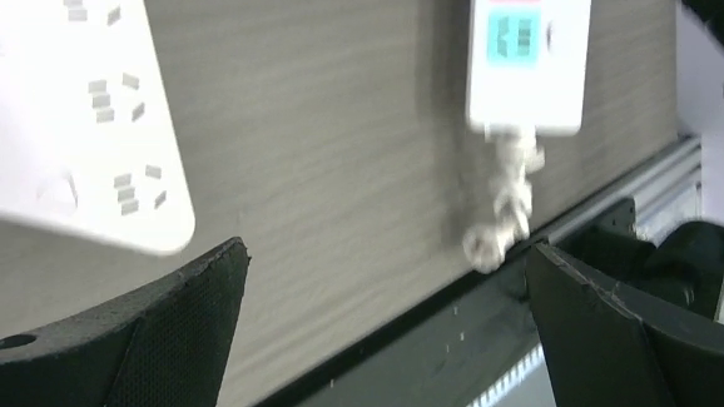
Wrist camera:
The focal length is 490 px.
> Should the TCP slide left or right to align with the socket at (93, 169)?
left
> How far should I advance the hand so its fingertips are level with the socket at (93, 169)? (in meters) A rough figure will do. Just the number.
0.06
